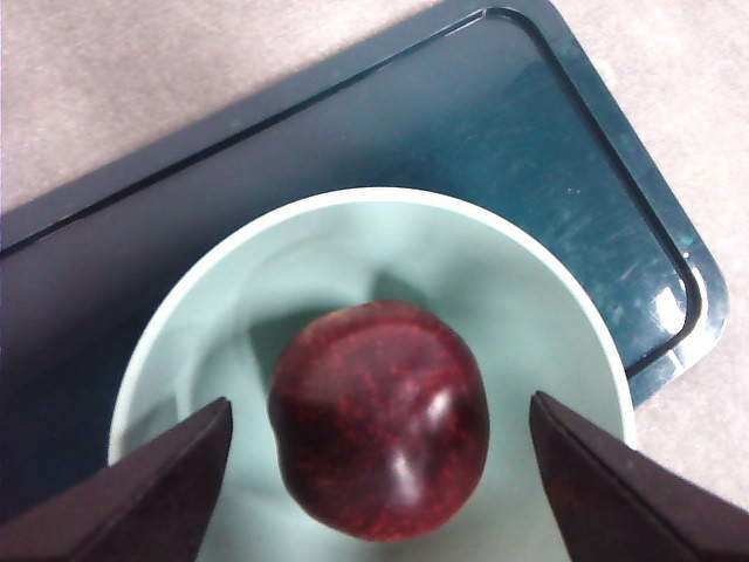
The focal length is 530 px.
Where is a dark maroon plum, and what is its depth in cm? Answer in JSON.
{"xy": [380, 418], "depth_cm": 11.5}
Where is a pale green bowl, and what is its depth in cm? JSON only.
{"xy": [550, 306], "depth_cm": 15.3}
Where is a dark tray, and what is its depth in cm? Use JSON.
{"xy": [468, 141], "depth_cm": 19.9}
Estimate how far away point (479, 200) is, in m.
0.197
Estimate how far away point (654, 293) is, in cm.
20.2
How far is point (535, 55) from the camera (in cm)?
20.9
